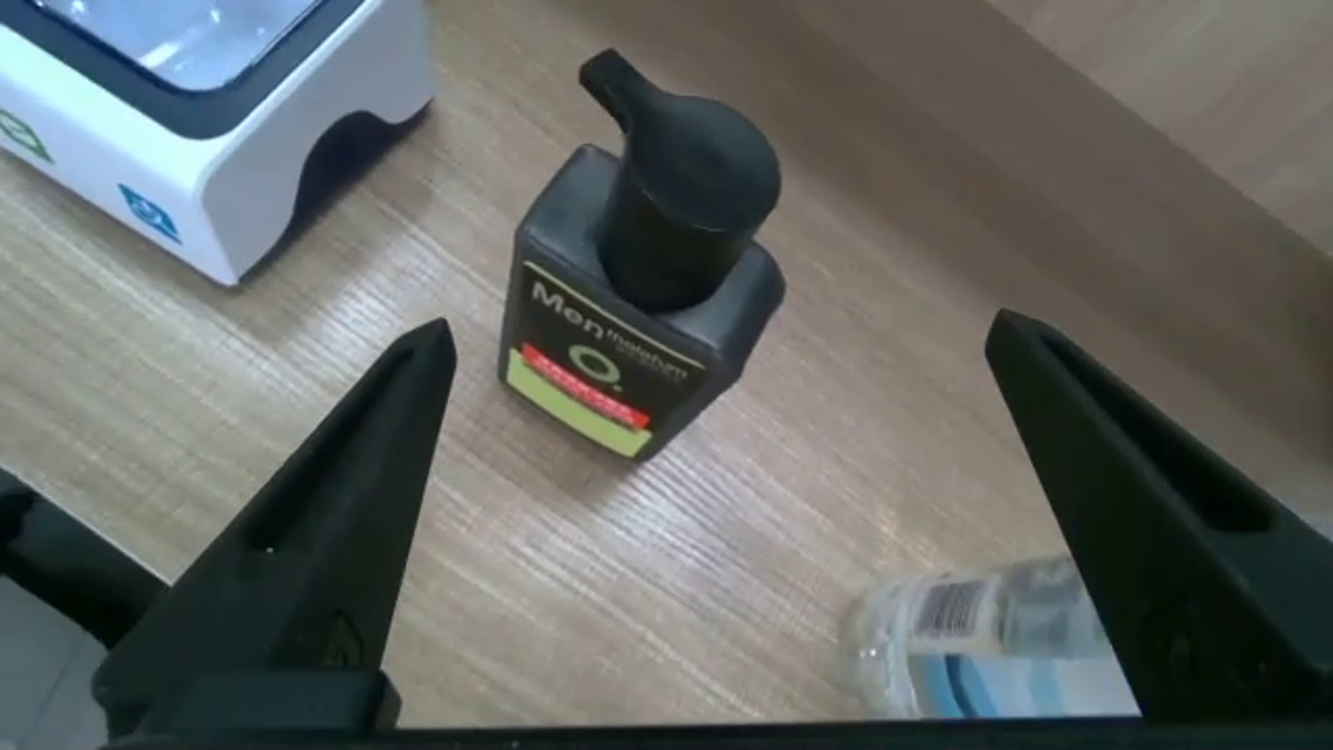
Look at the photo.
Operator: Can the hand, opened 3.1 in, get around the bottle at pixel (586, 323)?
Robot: Yep.
